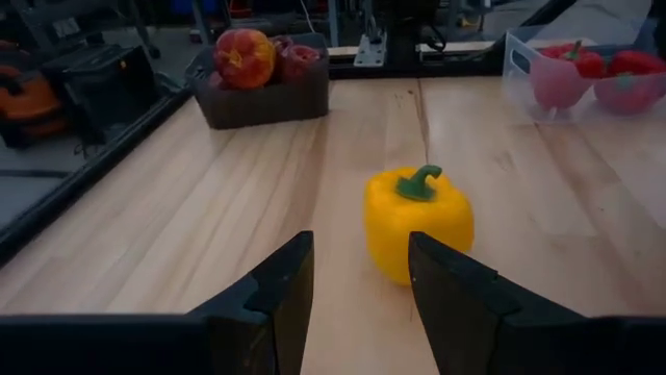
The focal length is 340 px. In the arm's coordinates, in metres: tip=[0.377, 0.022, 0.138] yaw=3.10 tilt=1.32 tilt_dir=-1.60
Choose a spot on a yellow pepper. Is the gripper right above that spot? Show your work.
Yellow pepper: pixel (414, 202)
Spot straight below the gripper: below the picture
Offset right in the picture ≈ 0.037 m
Offset up in the picture ≈ 0.097 m
Picture right, in the arm's axes = (cos(yaw), sin(yaw)) = (cos(3.10), sin(3.10)) = (-0.999, 0.042)
Picture up, in the arm's axes = (-sin(yaw), cos(yaw)) = (-0.042, -0.999)
Move = offset right * picture right + offset up * picture up = 0.037 * (-0.999, 0.042) + 0.097 * (-0.042, -0.999) = (-0.041, -0.095) m
New position = tip + move = (0.377, 0.022) + (-0.041, -0.095) = (0.336, -0.073) m
Distance to move = sqrt((-0.041)^2 + (-0.095)^2) = 0.103 m
Lined up (within 0.02 m)? 0.103 >= 0.02, so no
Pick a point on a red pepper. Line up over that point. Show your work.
Red pepper: pixel (560, 79)
Spot straight below the gripper: below the picture
Offset right in the picture ≈ 0.243 m
Offset up in the picture ≈ 0.305 m
Picture right, in the arm's axes = (cos(yaw), sin(yaw)) = (cos(3.10), sin(3.10)) = (-0.999, 0.042)
Picture up, in the arm's axes = (-sin(yaw), cos(yaw)) = (-0.042, -0.999)
Move = offset right * picture right + offset up * picture up = 0.243 * (-0.999, 0.042) + 0.305 * (-0.042, -0.999) = (-0.256, -0.294) m
New position = tip + move = (0.377, 0.022) + (-0.256, -0.294) = (0.121, -0.272) m
Distance to move = sqrt((-0.256)^2 + (-0.294)^2) = 0.390 m
Lined up before moving (within 0.02 m)? 0.390 >= 0.02, so no
